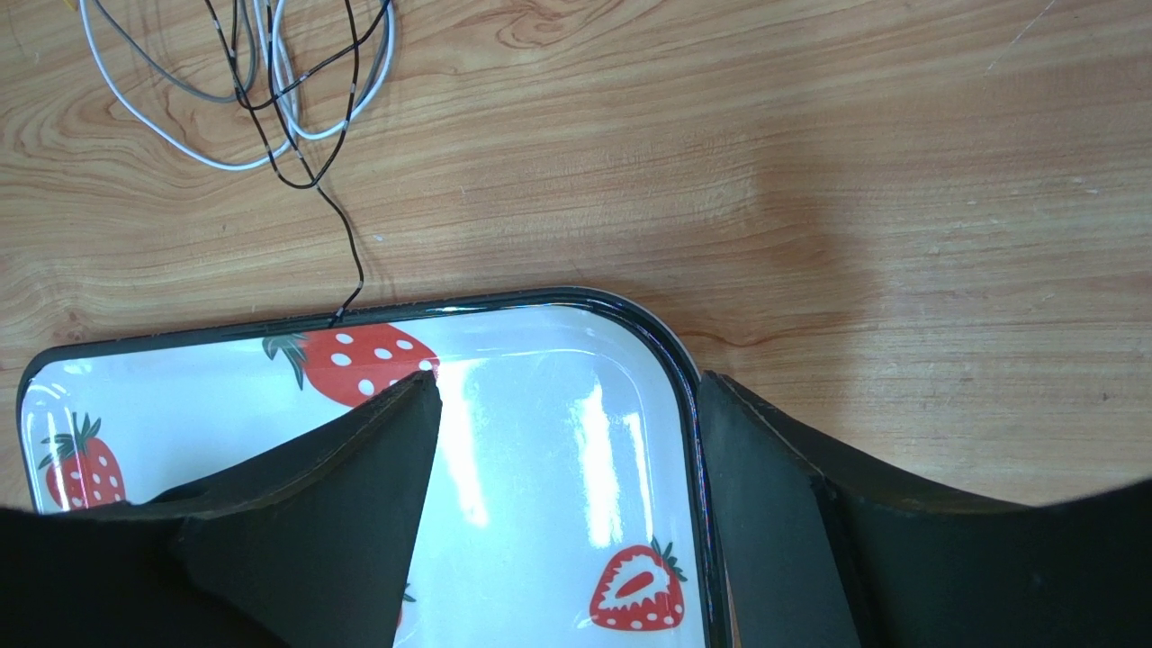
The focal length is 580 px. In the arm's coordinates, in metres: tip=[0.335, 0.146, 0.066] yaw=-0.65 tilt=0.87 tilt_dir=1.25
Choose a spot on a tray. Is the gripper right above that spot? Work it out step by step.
Tray: pixel (541, 300)
Going straight down, the gripper lands at: (614, 365)
Gap right in the picture ≈ -0.021 m
Gap up in the picture ≈ 0.021 m
Picture right, in the arm's axes = (cos(yaw), sin(yaw)) = (cos(-0.65), sin(-0.65)) = (0.796, -0.605)
Picture up, in the arm's axes = (-sin(yaw), cos(yaw)) = (0.605, 0.796)
Move = gap right · picture right + gap up · picture up = -0.021 · (0.796, -0.605) + 0.021 · (0.605, 0.796) = (-0.004, 0.029) m
Goal = tip + move = (0.335, 0.146) + (-0.004, 0.029) = (0.331, 0.175) m
Distance to move = √((-0.004)² + 0.029²) = 0.029 m
Lined up (within 0.02 m)? 0.029 ≥ 0.02, so no
